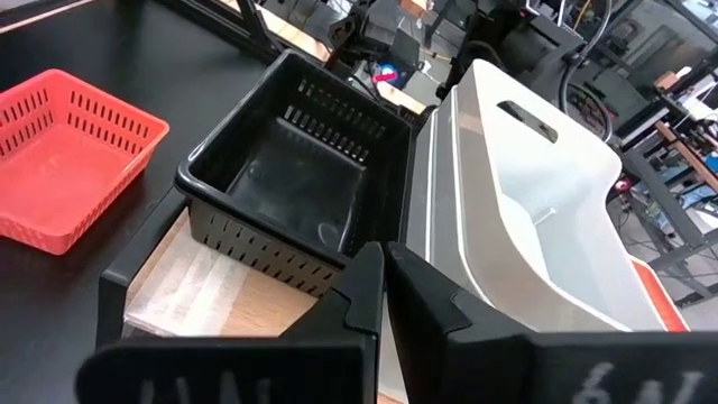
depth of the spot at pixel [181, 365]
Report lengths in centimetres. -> 3.5
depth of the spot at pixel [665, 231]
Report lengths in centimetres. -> 301.1
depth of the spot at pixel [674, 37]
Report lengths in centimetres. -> 372.0
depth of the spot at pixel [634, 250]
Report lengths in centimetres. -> 298.6
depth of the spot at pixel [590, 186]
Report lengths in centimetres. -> 29.3
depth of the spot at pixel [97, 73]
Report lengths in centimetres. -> 43.1
